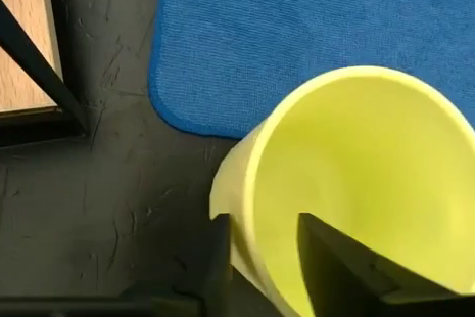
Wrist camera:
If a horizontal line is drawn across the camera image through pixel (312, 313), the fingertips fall above it.
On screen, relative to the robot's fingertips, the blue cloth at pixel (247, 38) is higher.
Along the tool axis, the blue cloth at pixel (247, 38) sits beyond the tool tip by 4.1 inches.
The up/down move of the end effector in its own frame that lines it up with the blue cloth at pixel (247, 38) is 2.5 inches up.
